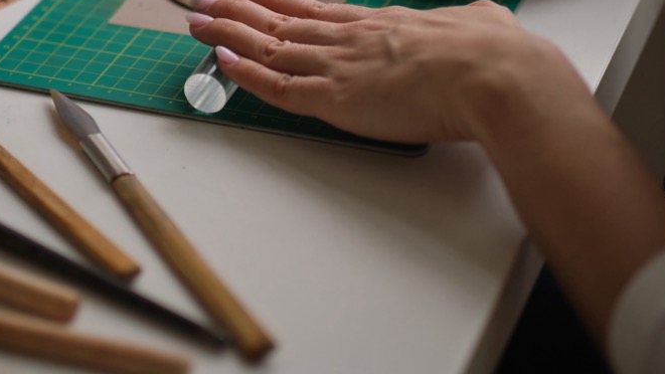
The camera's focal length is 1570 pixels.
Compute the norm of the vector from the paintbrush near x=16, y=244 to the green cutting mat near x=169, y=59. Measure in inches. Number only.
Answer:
5.9
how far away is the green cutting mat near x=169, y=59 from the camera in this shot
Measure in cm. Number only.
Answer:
79.8
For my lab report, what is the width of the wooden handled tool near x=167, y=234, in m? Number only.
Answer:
0.013
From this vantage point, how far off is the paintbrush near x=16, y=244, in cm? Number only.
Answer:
68.4
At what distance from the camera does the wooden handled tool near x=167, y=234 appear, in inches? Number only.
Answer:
27.0
